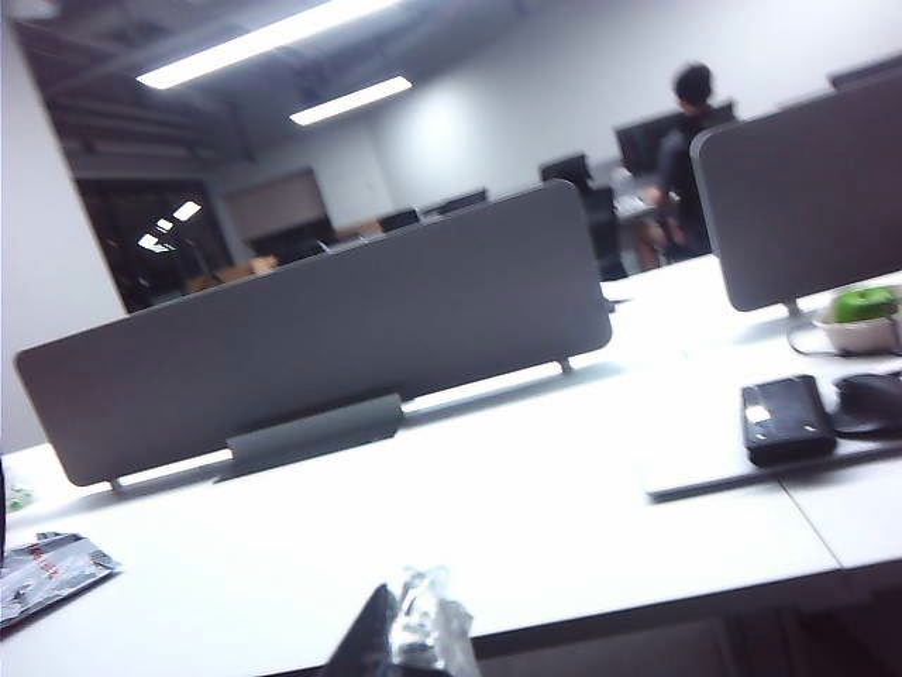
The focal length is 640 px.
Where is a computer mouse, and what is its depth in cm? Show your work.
Location: (868, 409)
Edge pixels: (866, 374), (866, 433)
Size in the image = 433 - 374 = 59 px
Real size ≈ 6.5 cm
Depth = focal length · real size / size in the image = 640 · 6.5 / 59 = 70.5 cm
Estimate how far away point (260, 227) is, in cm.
691.8
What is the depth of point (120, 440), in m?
1.411
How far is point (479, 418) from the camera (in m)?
1.107
